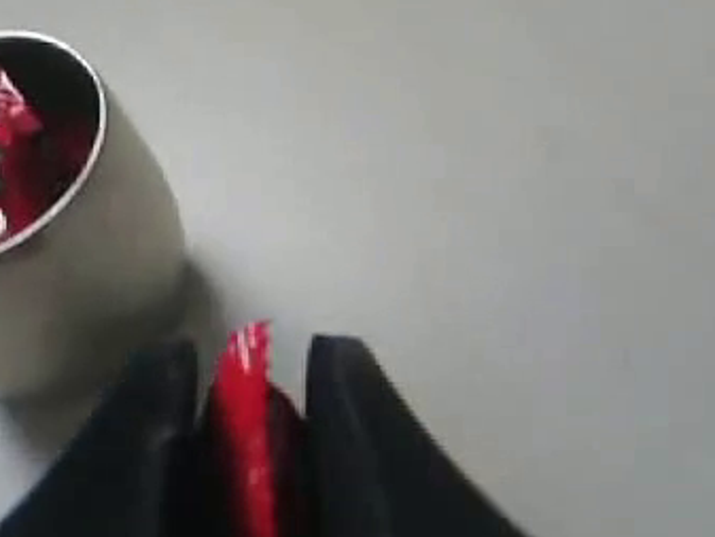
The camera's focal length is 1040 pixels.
> Distance of the surface at (624, 45) from the lens in cm? No need to be exact. Format: JSON
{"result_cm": 32}
> Which is farther away in this picture, the surface at (552, 189) or the surface at (255, 453)? Format: JSON
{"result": "surface at (552, 189)"}
> The surface at (397, 448) vs the surface at (423, 9): is the first one nearer the camera? Format: JSON
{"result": true}
> Could you work out the distance between the surface at (624, 45) and the surface at (484, 102) in cm? No need to be exact. Format: JSON
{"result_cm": 5}
> What is the Euclidean distance between the surface at (397, 448) and the surface at (552, 189) in cm? No need to be exact. Format: JSON
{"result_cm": 21}
> So how far away from us is the surface at (484, 102) in this picture in cm? No need to be exact. Format: JSON
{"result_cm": 31}
> Let me know the depth of the surface at (406, 338). Answer in cm. No need to be exact. Format: JSON
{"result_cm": 28}
